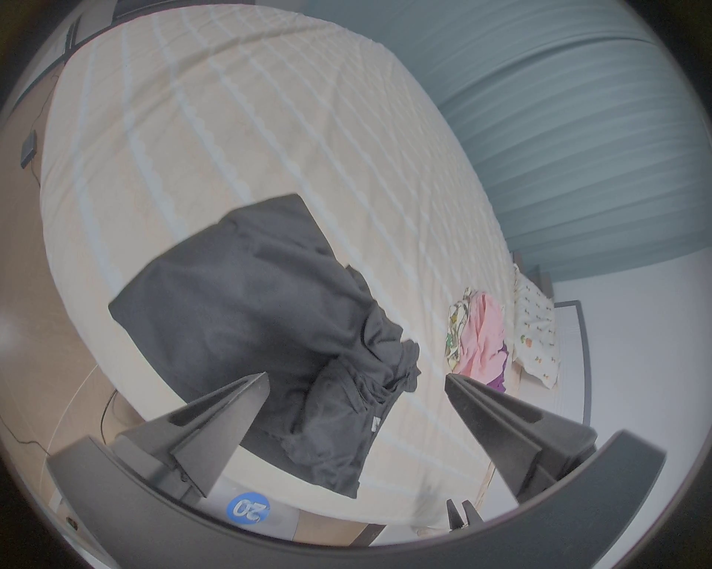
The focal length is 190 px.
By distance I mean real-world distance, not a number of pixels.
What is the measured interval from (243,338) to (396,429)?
0.898ft

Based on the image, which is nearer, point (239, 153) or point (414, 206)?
point (239, 153)

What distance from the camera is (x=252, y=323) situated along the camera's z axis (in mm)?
159

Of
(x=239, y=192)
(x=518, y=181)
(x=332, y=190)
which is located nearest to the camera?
(x=239, y=192)

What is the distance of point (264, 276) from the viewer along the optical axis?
0.167 meters

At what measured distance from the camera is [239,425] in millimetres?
61

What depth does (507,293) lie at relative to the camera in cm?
82.1

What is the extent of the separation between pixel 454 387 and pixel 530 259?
190.2cm

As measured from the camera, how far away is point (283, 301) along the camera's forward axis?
17.7 centimetres

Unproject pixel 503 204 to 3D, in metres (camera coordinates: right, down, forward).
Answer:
(1.103, -0.590, 1.140)

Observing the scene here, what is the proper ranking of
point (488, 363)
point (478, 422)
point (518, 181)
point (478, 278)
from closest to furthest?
point (478, 422) < point (488, 363) < point (478, 278) < point (518, 181)

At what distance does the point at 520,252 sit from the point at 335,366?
1830mm

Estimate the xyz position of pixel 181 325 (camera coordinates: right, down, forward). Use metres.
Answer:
(-0.140, 0.033, 0.121)

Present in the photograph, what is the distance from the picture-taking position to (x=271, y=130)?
0.207 meters

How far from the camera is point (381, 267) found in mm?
291

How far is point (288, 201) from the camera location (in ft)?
0.664

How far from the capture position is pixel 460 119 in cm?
93.8

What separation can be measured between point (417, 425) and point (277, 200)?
0.415m

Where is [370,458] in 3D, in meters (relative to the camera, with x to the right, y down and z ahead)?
(0.023, 0.258, 0.224)

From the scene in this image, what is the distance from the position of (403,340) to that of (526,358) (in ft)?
2.956

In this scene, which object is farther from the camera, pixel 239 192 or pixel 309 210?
pixel 309 210

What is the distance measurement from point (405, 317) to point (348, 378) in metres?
0.146

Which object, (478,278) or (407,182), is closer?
(407,182)
